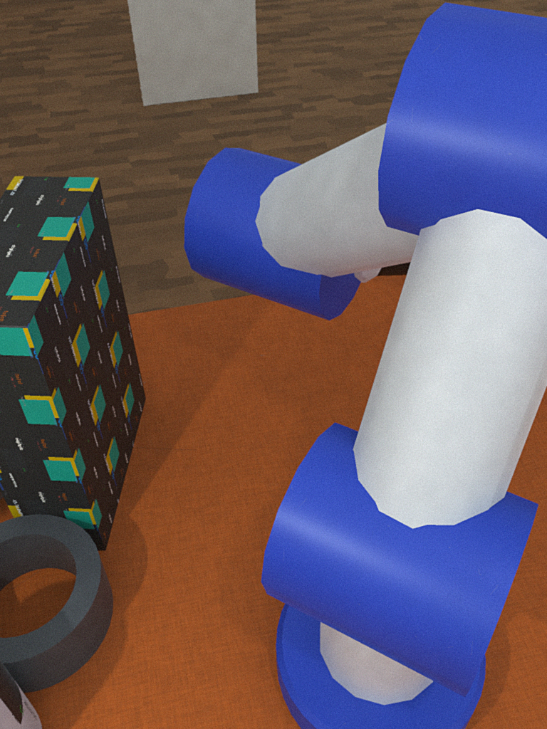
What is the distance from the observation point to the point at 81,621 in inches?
17.76

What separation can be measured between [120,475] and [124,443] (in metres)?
0.027

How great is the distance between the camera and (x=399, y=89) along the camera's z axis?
289 millimetres

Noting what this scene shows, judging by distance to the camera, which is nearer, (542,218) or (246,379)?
(542,218)

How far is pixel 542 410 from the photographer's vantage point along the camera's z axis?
25.16 inches

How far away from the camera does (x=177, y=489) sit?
1.910 feet

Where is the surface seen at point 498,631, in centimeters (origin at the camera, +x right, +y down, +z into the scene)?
(16.0, 18.9, 49.1)

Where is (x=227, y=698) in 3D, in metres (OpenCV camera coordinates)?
(-0.031, 0.222, 0.461)

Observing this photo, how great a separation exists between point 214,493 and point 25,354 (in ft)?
0.773

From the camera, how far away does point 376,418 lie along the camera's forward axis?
337mm

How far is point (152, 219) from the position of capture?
2325 mm

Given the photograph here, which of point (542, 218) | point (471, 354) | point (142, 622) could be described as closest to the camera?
point (542, 218)

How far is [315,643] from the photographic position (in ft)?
1.481

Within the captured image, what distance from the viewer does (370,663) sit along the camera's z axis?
389 millimetres

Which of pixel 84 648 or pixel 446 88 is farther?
pixel 84 648

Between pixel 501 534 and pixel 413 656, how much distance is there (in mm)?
72

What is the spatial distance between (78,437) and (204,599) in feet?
0.506

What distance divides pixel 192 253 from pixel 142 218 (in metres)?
1.898

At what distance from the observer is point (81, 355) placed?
46.9cm

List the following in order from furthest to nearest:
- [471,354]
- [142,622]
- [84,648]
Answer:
[142,622] > [84,648] > [471,354]

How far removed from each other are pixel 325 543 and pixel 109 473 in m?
0.259

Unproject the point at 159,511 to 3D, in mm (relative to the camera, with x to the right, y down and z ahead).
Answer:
(-93, 120, 567)

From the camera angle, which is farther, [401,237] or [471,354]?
[401,237]
